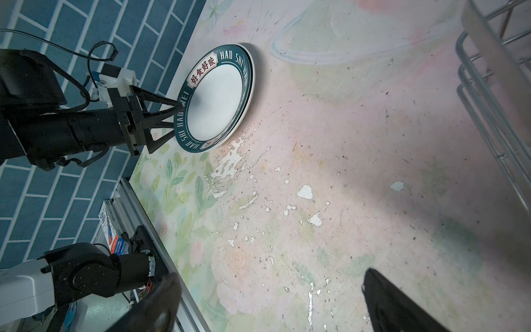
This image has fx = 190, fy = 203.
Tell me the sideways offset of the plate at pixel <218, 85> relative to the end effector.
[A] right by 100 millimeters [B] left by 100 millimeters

B

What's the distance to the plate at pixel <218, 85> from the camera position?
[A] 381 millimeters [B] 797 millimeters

A

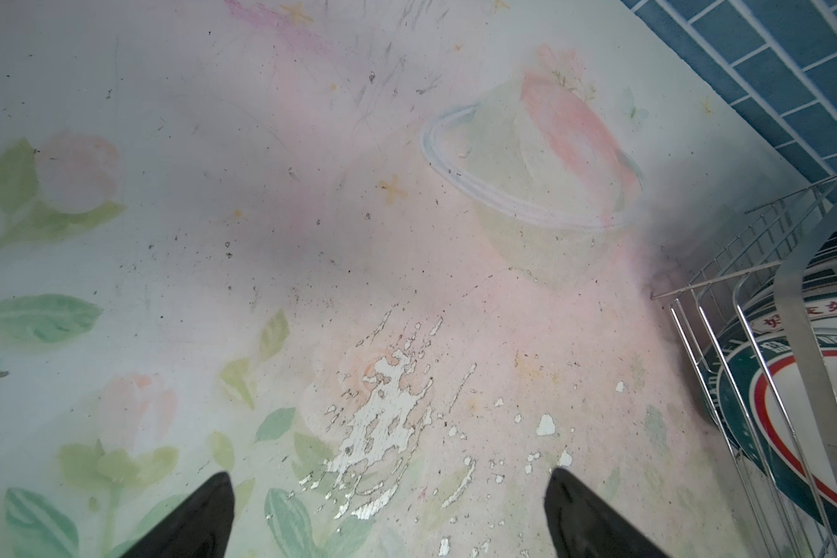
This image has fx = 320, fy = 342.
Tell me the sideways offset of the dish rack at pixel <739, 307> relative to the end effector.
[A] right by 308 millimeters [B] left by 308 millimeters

A

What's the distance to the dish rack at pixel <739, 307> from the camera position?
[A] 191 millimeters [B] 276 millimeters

B

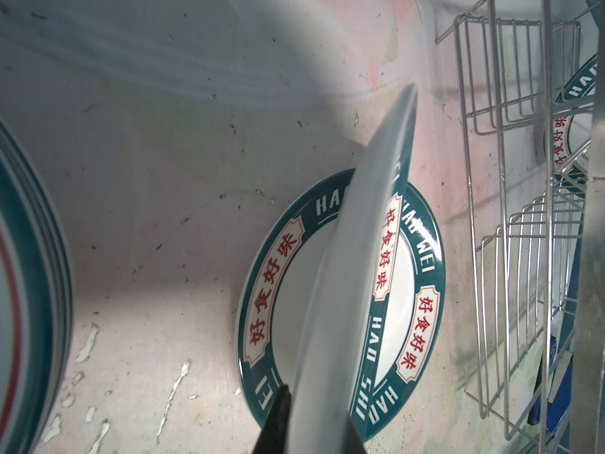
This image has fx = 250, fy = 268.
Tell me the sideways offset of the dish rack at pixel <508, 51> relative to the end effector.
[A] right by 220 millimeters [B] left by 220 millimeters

A

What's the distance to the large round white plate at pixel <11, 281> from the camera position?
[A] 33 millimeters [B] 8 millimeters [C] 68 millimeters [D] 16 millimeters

C

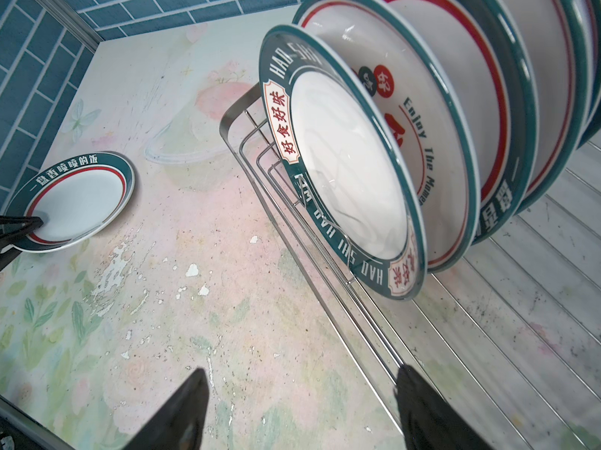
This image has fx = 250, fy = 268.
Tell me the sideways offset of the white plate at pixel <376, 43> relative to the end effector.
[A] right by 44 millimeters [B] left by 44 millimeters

A

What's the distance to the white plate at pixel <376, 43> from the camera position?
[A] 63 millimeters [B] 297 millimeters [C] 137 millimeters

C

